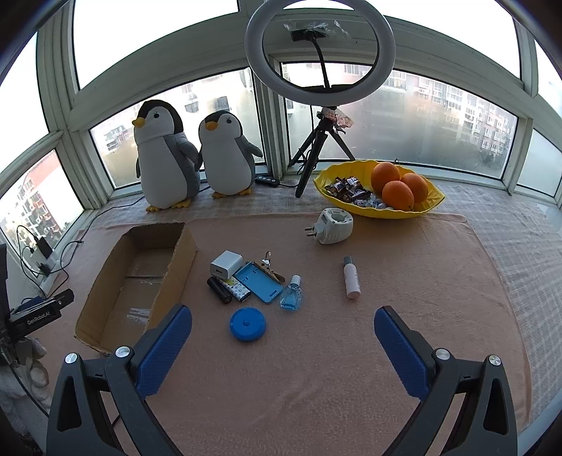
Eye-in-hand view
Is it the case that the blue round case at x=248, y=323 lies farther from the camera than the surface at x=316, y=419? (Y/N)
Y
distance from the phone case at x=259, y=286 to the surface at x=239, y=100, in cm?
Approximately 45.4 cm
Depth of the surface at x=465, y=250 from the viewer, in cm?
Approximately 32.6 cm
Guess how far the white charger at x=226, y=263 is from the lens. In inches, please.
Approximately 13.0 in
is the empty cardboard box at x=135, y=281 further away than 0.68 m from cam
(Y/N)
N
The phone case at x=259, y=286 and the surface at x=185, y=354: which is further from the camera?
The phone case at x=259, y=286
